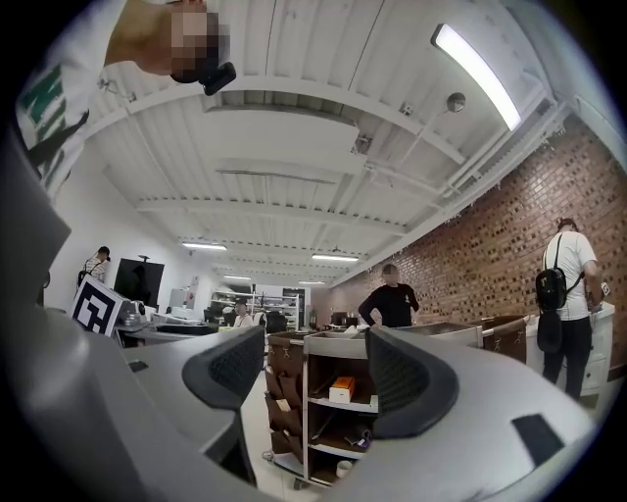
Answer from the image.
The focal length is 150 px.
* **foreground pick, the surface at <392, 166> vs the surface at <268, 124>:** the surface at <268, 124>
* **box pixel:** <341, 387>
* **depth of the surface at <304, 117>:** 0.98 m
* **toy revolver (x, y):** can't see any toy revolver
